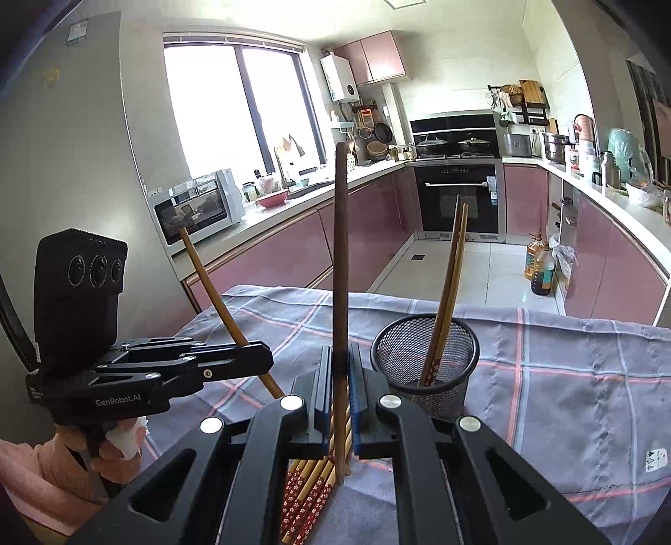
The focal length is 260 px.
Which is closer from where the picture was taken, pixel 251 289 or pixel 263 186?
pixel 251 289

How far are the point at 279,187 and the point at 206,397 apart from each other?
152.3 cm

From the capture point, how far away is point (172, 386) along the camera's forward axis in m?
0.100

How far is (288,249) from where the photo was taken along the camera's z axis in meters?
1.049

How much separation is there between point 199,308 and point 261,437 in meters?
0.786

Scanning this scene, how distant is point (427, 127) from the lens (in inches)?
82.56

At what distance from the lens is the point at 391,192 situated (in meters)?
1.927

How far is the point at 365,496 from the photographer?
0.169 meters

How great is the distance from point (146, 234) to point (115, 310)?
0.492 metres

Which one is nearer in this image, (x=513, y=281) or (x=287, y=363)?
(x=287, y=363)

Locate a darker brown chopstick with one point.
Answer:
[341, 273]

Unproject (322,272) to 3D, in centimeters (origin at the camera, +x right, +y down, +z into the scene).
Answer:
(-6.8, -8.7, 126.0)

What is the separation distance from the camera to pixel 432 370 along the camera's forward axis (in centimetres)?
20.6

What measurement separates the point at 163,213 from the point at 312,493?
0.960 m

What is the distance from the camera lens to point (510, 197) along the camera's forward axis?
170.4 cm

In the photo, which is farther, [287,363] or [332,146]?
[332,146]

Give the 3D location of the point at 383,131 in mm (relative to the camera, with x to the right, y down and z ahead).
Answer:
(506, -1732, 2387)

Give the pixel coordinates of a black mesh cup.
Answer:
(418, 364)

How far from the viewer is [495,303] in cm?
137.1
